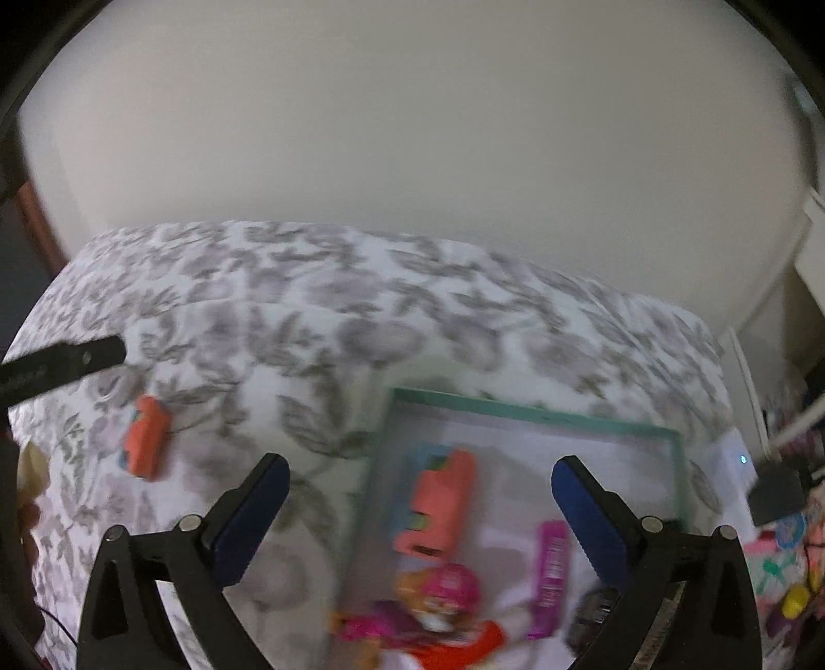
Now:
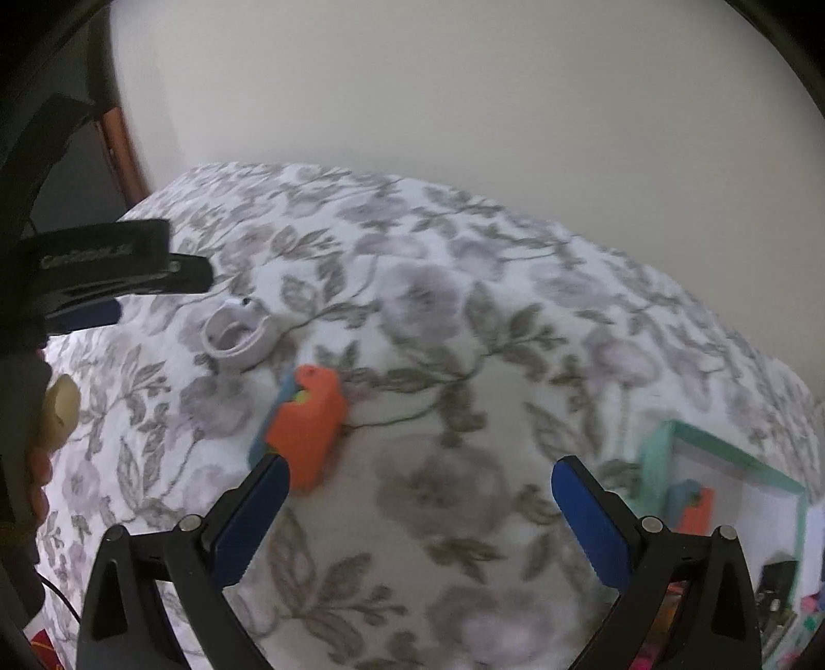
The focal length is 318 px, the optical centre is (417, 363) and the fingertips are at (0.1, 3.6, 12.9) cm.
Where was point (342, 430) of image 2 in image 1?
[166, 436]
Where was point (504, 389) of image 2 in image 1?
[264, 388]
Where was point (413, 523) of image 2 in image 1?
[203, 493]
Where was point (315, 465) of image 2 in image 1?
[149, 462]
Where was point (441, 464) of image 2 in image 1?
[219, 449]
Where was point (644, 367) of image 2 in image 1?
[402, 343]
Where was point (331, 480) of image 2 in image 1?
[161, 470]
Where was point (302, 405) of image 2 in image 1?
[140, 423]
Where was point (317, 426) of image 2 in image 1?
[148, 434]
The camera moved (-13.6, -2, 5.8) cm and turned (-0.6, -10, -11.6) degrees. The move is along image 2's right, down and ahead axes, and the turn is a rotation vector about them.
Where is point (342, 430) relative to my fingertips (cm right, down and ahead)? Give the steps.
Match in image 1: (166, 436)
Lens distortion: too large to triangulate
Depth by eye ≈ 17.6 cm
Right of the camera ≈ -4.3 cm
Down from the camera ≈ 3.9 cm
Offset = (right, down, depth) − fingertips = (-4.3, 3.9, 17.6) − (0.1, 3.6, 12.9) = (-4.4, 0.3, 4.7) cm
Between the fingers? no
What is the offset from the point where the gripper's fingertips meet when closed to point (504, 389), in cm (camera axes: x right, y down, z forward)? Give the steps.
Match in image 1: (264, 388)
Lens distortion: too large to triangulate
Depth by eye ≈ 19.1 cm
Right of the camera ≈ 5.4 cm
Down from the camera ≈ 1.7 cm
Offset = (right, down, depth) − fingertips = (5.4, 1.7, 19.1) − (0.1, 3.6, 12.9) = (5.3, -1.9, 6.2) cm
Between the fingers? no
